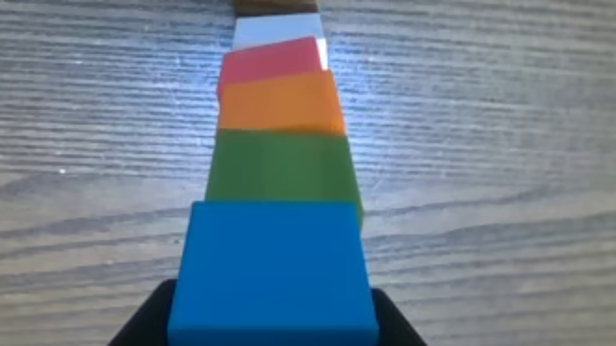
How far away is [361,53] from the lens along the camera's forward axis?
0.193m

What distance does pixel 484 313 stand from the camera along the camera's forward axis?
25.1 cm

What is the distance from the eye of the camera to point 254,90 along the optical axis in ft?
0.443

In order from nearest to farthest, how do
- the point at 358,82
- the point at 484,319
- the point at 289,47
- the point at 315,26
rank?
the point at 289,47 < the point at 315,26 < the point at 358,82 < the point at 484,319

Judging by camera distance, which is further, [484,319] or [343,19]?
[484,319]

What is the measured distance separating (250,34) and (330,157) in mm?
72

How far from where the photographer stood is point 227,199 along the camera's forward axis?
101mm

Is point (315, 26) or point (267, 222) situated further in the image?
point (315, 26)

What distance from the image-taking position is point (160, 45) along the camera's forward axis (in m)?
0.187

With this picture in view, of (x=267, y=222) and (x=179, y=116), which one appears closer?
(x=267, y=222)

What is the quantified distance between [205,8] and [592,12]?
0.120m

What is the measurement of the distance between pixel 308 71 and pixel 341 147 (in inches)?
1.26

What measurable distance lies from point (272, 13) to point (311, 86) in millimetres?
60

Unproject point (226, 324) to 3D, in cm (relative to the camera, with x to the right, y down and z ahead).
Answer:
(-1.1, 1.9, 7.8)

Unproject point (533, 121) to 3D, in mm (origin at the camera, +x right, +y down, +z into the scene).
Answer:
(76, -18, 210)

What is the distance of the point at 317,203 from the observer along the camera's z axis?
10.0 centimetres

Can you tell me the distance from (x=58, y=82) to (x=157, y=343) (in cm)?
13.9

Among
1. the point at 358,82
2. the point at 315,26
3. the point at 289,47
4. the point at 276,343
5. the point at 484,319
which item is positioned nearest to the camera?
the point at 276,343

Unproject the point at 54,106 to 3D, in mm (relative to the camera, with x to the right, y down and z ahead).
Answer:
(-83, -22, 195)

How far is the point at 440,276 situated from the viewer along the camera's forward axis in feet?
0.786

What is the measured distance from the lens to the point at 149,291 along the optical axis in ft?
0.770

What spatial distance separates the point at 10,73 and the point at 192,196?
0.239ft

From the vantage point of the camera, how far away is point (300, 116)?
0.405ft
